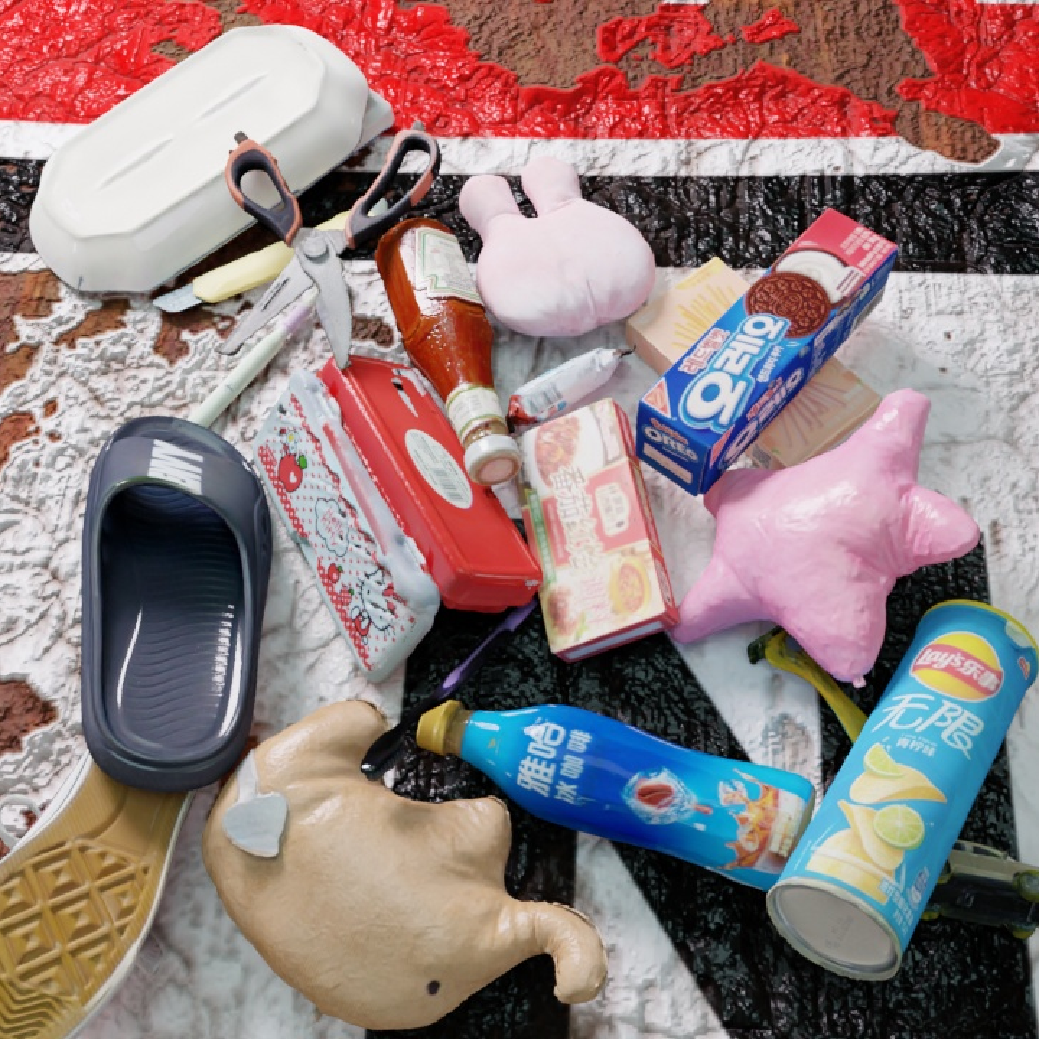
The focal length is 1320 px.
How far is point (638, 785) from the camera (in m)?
0.695
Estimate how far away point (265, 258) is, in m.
0.918
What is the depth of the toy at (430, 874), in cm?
69.1
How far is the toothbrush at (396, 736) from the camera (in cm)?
74.3
